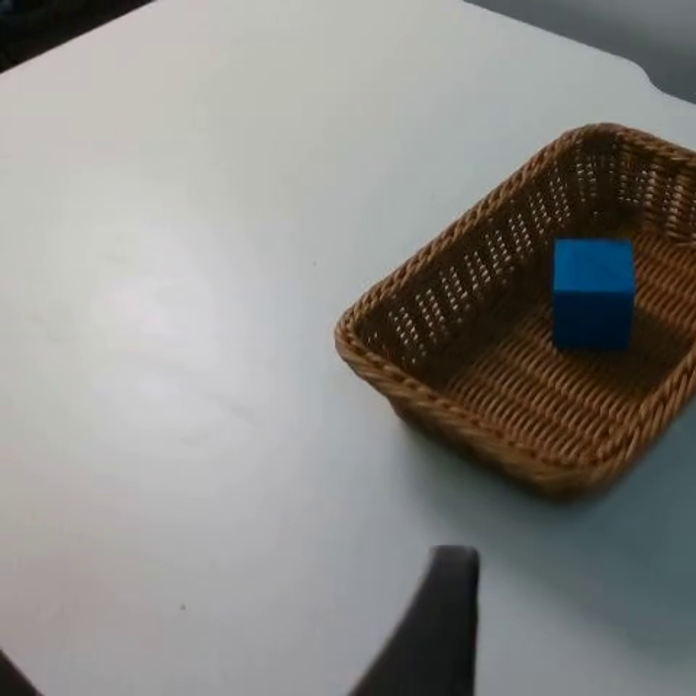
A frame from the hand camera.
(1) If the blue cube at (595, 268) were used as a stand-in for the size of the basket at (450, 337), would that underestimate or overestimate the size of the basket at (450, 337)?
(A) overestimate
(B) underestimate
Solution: B
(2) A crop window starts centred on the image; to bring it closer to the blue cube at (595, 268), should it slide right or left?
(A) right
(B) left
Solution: A
